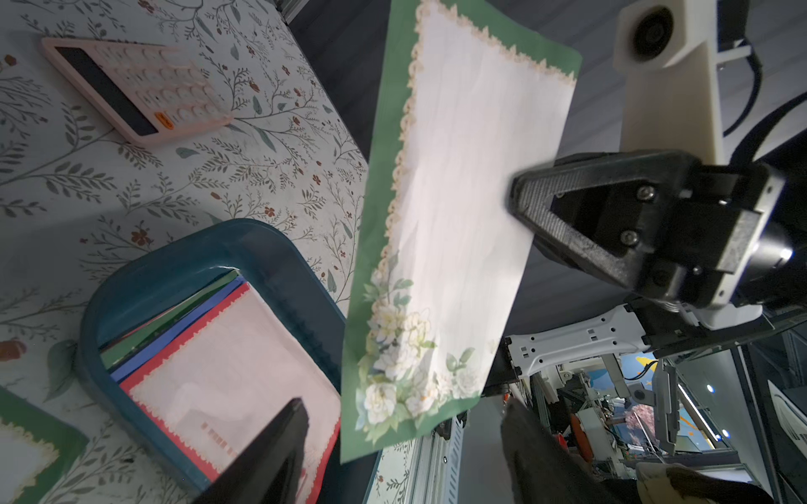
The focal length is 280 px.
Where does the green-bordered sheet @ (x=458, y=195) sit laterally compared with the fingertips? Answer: right: 2.3 cm
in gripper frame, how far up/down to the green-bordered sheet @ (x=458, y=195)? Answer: up: 5.4 cm
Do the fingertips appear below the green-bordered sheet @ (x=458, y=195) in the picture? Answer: yes
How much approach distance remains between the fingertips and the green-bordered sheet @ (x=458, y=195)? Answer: 5.4 cm
